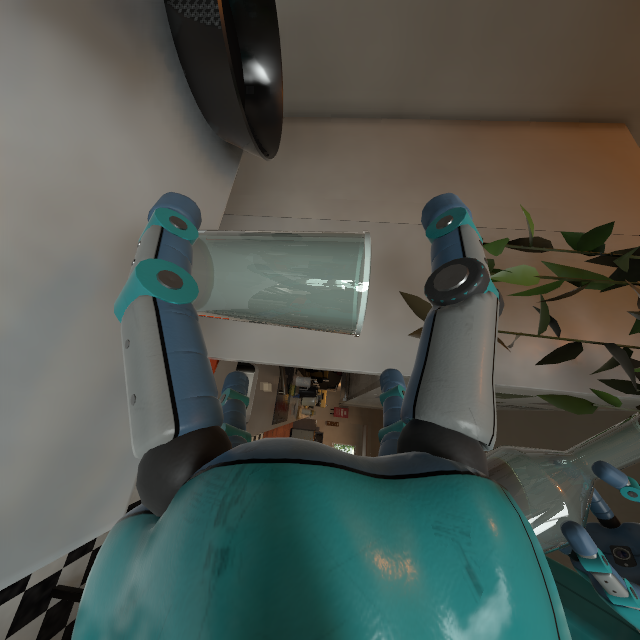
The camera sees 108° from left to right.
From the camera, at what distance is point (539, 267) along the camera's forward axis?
0.431 meters

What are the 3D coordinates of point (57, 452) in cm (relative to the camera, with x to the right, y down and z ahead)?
(-11.8, 6.0, 10.4)

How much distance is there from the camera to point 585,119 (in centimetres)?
56.6

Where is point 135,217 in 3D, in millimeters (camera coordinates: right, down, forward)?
(-107, -59, 134)

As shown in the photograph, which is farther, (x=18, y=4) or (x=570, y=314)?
(x=570, y=314)

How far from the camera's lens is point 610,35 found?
445mm

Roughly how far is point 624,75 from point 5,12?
37.62 inches

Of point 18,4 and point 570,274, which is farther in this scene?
point 570,274

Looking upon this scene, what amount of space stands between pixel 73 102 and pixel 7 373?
115 mm

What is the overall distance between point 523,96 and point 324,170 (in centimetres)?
49.4

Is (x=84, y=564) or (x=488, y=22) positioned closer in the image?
(x=488, y=22)

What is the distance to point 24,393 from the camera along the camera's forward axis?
3.60 inches

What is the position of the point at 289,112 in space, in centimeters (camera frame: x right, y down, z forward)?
(-8.1, -55.2, 61.5)

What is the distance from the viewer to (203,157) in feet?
0.628

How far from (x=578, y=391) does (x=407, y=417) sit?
490mm

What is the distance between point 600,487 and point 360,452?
804.4 centimetres

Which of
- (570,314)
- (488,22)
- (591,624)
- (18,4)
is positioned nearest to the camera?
(18,4)

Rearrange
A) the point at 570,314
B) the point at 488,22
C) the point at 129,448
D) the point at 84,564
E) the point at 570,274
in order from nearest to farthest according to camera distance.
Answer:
the point at 129,448
the point at 570,274
the point at 570,314
the point at 488,22
the point at 84,564

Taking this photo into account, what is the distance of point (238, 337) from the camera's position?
1.322 feet

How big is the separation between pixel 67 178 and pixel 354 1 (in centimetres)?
66.3

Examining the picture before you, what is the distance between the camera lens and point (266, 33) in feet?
0.738

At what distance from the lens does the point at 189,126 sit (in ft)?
0.564

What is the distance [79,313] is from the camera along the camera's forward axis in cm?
10.9
